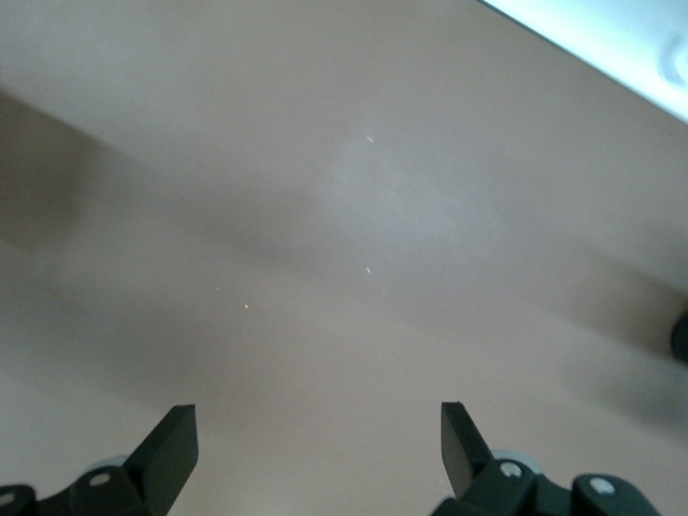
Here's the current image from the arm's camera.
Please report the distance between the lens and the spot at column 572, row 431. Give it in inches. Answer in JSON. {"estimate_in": 24.1}
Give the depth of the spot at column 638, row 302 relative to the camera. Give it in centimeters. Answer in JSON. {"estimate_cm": 58.4}
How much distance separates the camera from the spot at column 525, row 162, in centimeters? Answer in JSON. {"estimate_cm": 54.7}
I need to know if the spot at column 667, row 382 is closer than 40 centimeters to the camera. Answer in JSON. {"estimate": false}
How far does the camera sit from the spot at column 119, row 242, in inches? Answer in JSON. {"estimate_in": 21.4}
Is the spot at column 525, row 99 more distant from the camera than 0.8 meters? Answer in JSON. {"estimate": false}
